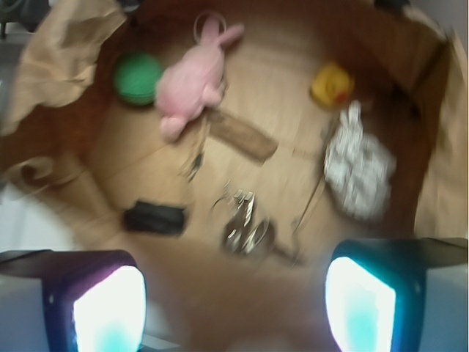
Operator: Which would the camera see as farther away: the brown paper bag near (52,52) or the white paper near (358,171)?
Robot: The white paper.
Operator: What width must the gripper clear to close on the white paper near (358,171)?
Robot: Roughly 2 inches.
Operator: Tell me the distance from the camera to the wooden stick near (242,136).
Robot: Roughly 8 inches.
